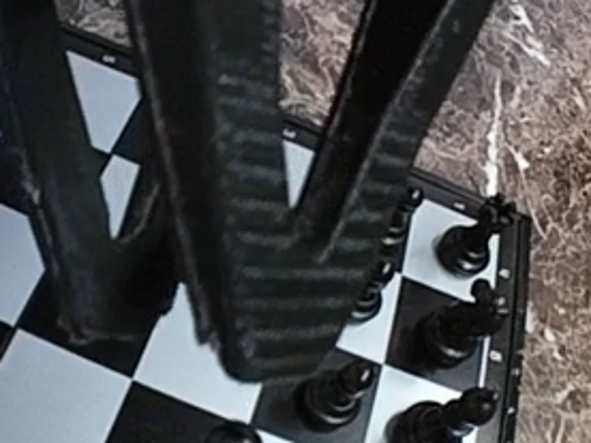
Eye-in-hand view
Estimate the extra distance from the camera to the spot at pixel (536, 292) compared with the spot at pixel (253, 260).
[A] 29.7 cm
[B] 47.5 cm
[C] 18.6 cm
C
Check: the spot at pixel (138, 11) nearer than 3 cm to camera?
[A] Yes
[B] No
B
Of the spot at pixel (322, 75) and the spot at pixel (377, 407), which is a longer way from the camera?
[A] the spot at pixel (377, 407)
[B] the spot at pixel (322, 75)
B
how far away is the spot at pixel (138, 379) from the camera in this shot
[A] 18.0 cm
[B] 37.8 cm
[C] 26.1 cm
A
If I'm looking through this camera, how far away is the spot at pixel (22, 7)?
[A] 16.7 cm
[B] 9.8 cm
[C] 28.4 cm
B
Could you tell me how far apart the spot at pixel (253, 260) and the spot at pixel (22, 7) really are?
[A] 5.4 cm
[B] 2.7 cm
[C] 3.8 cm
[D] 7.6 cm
A
